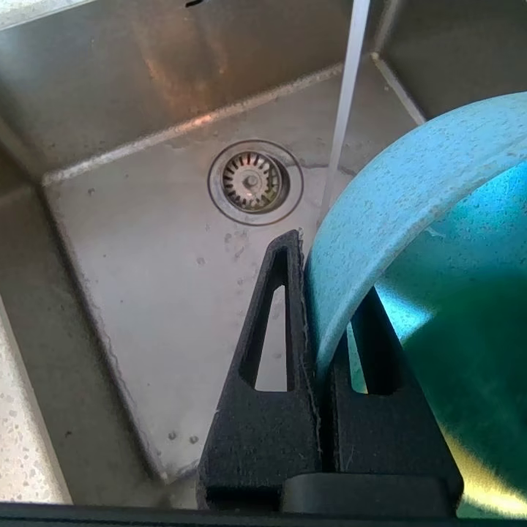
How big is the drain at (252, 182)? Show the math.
Actual size ≈ 12.0 cm
Opposite edges: (208, 182), (301, 182)
Size in the image = 301 - 208 = 93 px
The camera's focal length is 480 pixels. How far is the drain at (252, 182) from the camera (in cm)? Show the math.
Depth = focal length * actual size / size in the image = 480 * 12.0 / 93 = 61.9 cm
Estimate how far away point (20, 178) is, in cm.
49.2
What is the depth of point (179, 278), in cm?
56.0
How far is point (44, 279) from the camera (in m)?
0.426
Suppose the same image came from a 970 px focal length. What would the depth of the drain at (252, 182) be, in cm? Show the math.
Depth = focal length * actual size / size in the image = 970 * 12.0 / 93 = 125.2 cm
